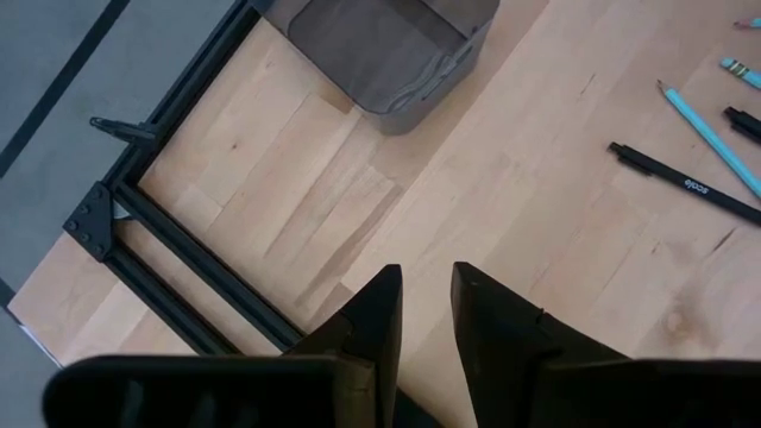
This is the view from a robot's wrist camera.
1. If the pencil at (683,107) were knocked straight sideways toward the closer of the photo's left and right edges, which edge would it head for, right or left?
Right.
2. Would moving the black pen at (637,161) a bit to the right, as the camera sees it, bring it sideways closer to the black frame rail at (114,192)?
No.
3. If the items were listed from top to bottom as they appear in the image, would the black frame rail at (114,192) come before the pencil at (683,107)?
No.
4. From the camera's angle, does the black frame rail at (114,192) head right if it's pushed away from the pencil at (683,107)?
No.
